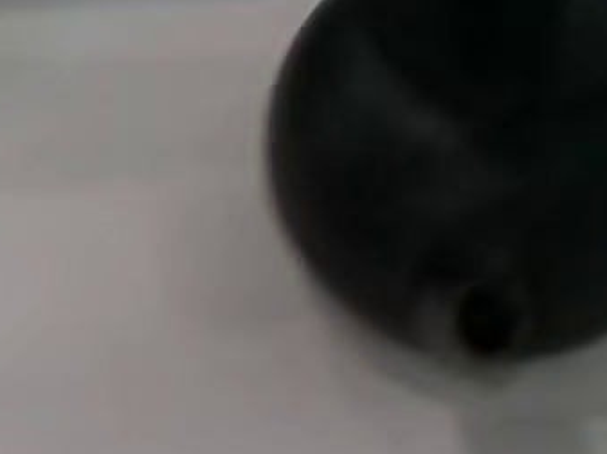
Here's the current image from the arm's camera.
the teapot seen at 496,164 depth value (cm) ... 25.8
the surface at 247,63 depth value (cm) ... 41.0
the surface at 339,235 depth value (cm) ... 27.6
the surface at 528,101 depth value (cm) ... 25.7
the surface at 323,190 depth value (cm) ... 27.7
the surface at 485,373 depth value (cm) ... 31.5
